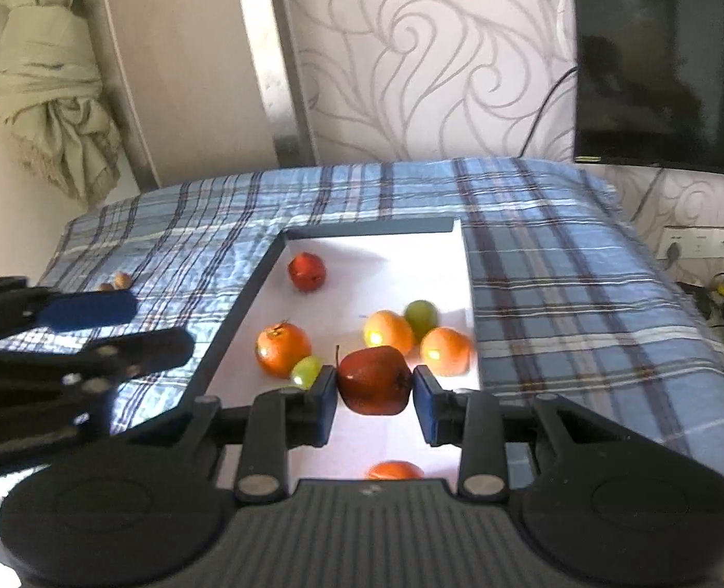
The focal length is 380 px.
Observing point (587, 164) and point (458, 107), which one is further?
point (458, 107)

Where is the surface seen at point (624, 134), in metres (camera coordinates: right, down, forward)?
(0.432, -0.259, 0.483)

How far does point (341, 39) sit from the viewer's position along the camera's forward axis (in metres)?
0.538

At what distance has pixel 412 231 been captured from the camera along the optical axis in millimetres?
350

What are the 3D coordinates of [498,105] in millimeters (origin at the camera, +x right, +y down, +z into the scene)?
(234, -323, 573)

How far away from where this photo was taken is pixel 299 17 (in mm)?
516

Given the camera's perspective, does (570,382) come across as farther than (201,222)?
No

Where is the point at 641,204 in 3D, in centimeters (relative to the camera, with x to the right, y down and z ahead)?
(57.7, -18.1, 62.3)

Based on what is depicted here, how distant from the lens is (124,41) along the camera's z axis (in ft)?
1.642

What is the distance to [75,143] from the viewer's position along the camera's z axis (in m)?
0.538

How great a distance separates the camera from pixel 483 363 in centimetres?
25.1

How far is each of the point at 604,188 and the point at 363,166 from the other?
0.358 meters

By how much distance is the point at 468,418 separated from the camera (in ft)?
0.264

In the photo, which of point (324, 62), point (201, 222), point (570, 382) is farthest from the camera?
point (324, 62)

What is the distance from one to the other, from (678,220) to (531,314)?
684 millimetres

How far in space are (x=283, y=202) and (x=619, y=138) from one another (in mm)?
547

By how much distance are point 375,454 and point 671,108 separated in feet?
2.250

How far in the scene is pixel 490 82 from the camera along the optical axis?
0.551 metres

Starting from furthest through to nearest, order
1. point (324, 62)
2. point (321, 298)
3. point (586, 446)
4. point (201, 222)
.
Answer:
point (324, 62) → point (201, 222) → point (321, 298) → point (586, 446)

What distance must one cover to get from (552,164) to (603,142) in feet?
0.439

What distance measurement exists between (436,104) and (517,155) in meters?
0.175

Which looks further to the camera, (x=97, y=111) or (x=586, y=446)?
(x=97, y=111)

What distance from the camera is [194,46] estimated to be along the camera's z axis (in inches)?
20.29
